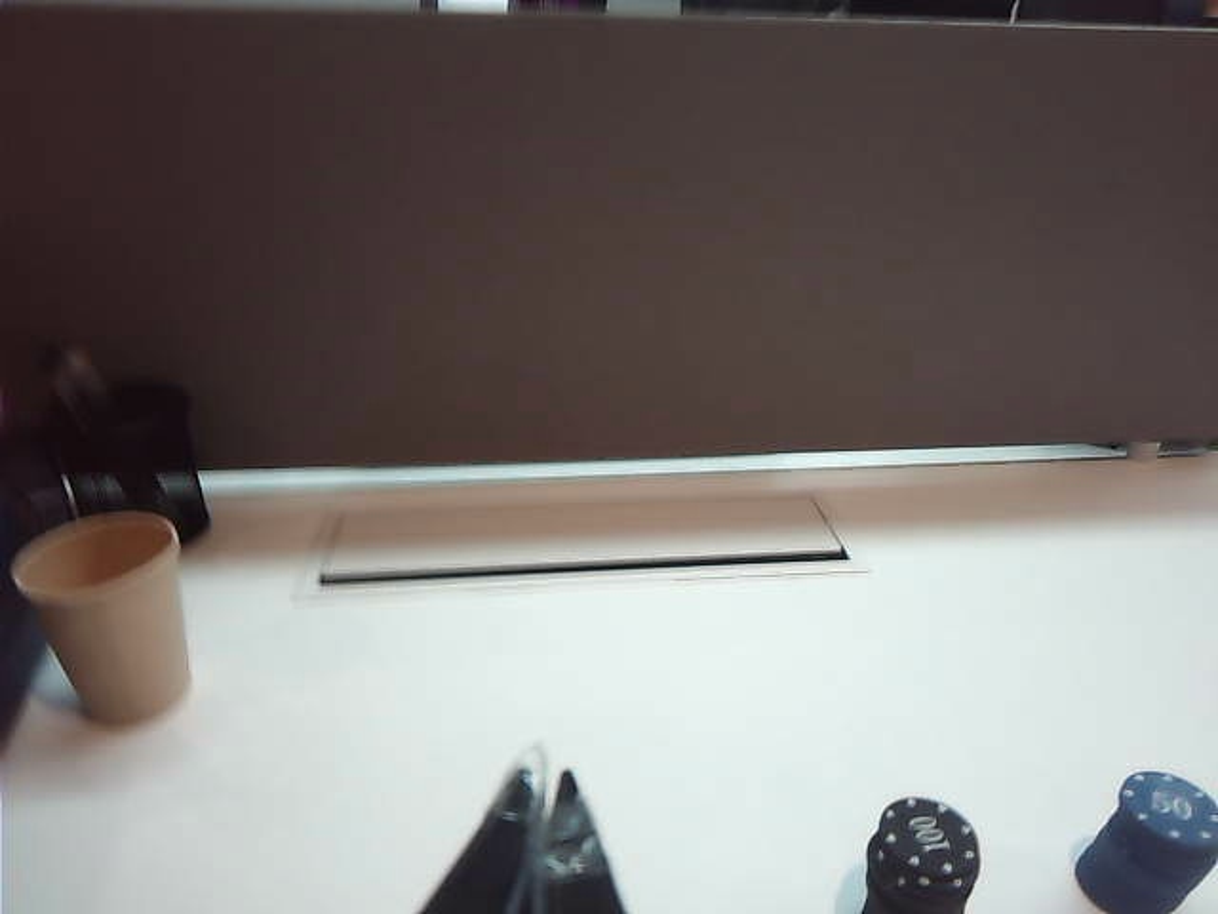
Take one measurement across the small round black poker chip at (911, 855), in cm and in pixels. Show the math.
Real size: about 4.3 cm
Edge pixels: (866, 855), (979, 855)
Size in the image = 979 - 866 = 113 px
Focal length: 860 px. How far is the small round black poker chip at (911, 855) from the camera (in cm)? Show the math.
Depth = focal length * real size / size in the image = 860 * 4.3 / 113 = 32.7 cm
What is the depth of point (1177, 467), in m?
0.758
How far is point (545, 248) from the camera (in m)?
0.620
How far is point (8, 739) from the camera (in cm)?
46.0
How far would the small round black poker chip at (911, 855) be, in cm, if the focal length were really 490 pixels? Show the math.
Depth = focal length * real size / size in the image = 490 * 4.3 / 113 = 18.6 cm
